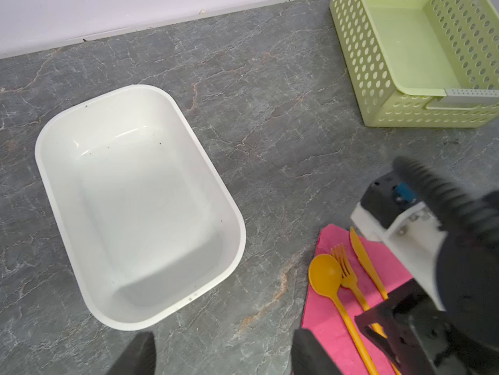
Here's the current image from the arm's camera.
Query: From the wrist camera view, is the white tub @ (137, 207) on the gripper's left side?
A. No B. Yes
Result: B
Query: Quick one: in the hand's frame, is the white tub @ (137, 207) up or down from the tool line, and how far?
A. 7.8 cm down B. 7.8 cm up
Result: A
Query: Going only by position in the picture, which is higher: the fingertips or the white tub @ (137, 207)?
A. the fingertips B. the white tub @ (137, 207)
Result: B
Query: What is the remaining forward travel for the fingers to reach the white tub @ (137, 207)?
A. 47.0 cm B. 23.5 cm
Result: B
